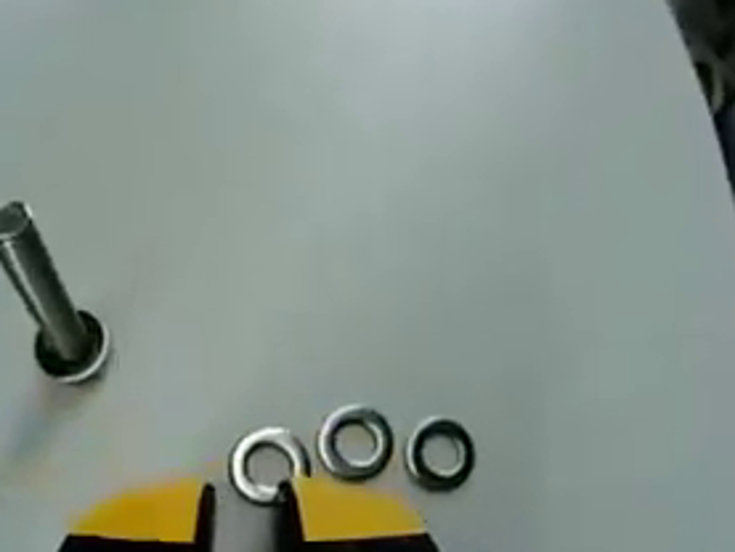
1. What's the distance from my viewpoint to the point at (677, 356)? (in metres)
0.181 metres.
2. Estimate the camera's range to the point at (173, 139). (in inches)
6.9 inches.
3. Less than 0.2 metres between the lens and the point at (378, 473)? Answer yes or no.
Yes.
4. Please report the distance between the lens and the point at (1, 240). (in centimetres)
8.0 centimetres.
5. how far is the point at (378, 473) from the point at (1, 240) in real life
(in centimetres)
10.3 centimetres.
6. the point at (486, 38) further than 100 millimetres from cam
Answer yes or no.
Yes.
